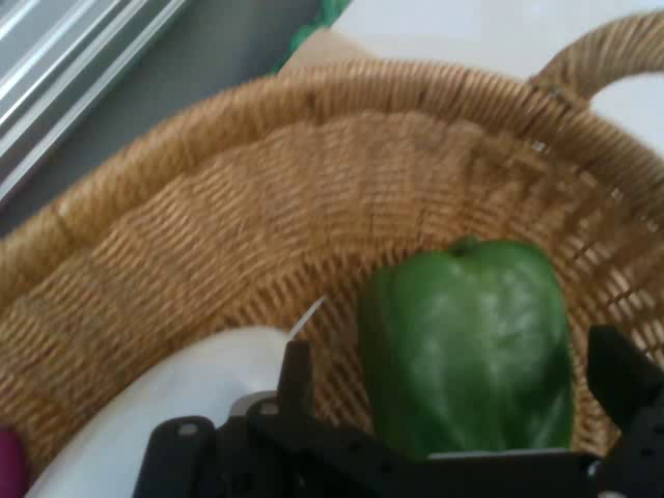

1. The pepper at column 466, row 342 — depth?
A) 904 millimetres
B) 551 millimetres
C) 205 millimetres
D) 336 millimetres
C
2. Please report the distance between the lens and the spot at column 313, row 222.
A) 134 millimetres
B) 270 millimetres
B
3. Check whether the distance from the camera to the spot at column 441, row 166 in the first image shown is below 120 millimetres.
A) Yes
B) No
B
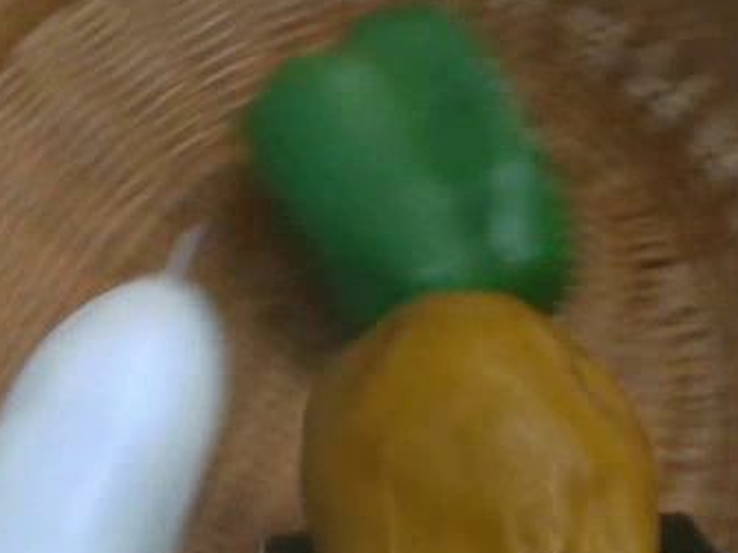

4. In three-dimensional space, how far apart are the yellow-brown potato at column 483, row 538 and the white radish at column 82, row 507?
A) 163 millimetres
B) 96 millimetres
A
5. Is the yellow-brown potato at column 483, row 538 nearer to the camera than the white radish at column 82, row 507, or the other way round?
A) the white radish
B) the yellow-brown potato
B
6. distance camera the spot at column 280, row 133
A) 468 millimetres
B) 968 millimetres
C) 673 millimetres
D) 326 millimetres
D
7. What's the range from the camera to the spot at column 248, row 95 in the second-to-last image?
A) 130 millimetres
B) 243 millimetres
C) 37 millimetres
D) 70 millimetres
B
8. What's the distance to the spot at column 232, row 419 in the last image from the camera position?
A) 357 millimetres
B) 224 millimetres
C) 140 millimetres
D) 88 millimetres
A
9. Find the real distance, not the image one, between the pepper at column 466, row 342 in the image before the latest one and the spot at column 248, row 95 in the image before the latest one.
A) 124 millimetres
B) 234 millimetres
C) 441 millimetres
A
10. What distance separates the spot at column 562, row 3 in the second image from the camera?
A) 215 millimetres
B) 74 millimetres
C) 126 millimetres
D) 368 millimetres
D
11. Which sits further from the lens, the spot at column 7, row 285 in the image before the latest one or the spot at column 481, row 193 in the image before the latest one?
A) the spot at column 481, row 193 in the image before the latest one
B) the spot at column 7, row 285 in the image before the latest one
A
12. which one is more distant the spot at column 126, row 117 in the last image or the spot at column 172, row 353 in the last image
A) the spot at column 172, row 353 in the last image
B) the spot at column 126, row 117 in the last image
B
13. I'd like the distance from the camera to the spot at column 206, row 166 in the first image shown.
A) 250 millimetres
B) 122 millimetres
A
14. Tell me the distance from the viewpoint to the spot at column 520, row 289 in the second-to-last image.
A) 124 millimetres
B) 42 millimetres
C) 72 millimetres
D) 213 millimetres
D
